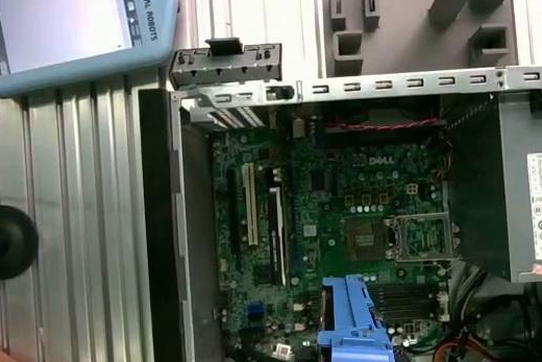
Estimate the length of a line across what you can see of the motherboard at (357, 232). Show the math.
True span ≈ 24.4 cm
Edges: (218, 244), (449, 225)
Span in the image = √((449 − 218)² + (244 − 225)²) = 232 px
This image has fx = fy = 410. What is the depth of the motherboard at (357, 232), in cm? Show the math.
Distance from the camera = focal length × true span ÷ span in the image = 410 × 24.4 ÷ 232 = 43.1 cm
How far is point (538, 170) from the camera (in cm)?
29.9
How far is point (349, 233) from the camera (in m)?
0.438
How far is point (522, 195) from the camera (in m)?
0.299
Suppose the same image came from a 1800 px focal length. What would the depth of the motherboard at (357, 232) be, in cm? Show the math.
Distance from the camera = focal length × true span ÷ span in the image = 1800 × 24.4 ÷ 232 = 189.3 cm
